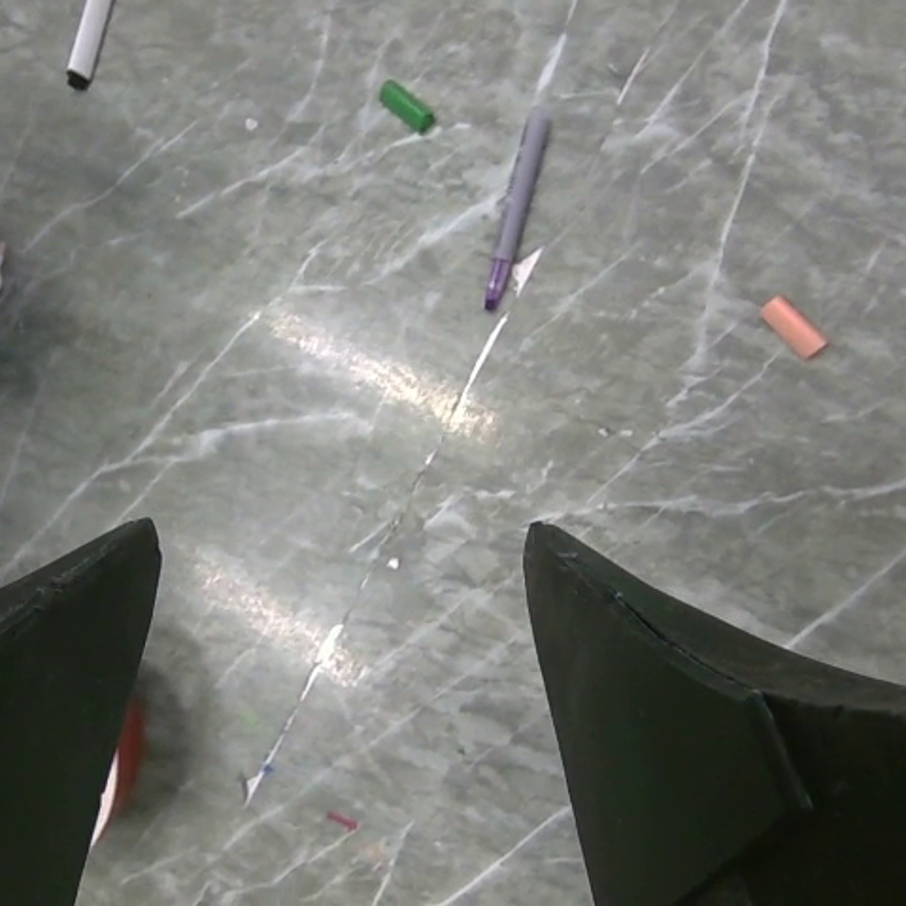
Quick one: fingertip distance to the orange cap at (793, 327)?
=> 28.2 cm
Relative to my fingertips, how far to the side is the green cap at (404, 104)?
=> 2.5 cm to the right
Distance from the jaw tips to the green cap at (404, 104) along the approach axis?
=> 30.6 cm
